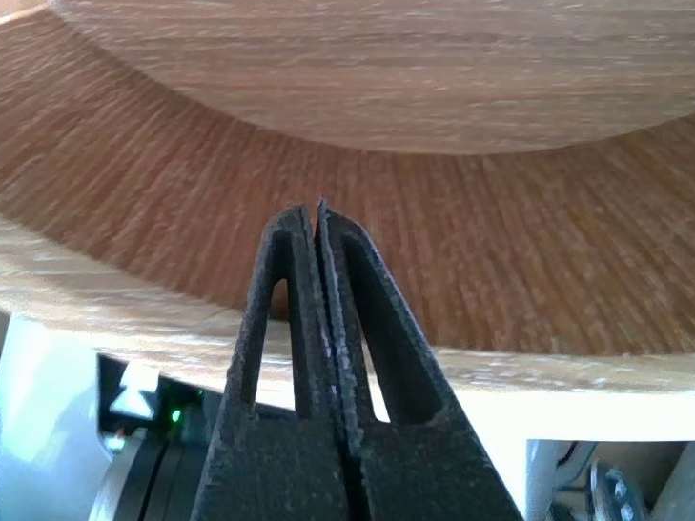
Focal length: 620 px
depth offset the spot at (575,517) relative to the spot at (139,512): 6 centimetres
the spot at (602,507) / the spot at (575,517) distance: 4 centimetres
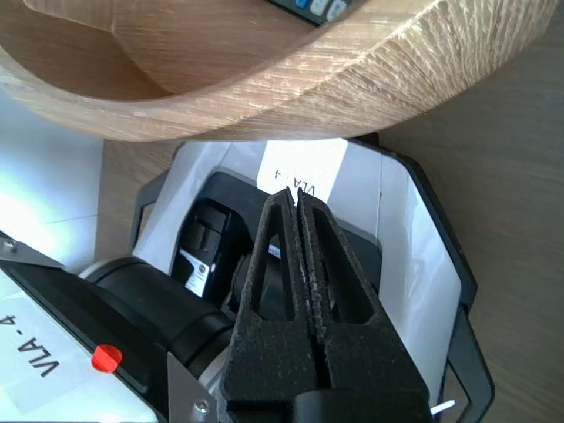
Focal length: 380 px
depth offset the spot at (214,285) relative to the spot at (461,384): 16 centimetres
the spot at (64,167) / the spot at (31,328) distance: 90 centimetres
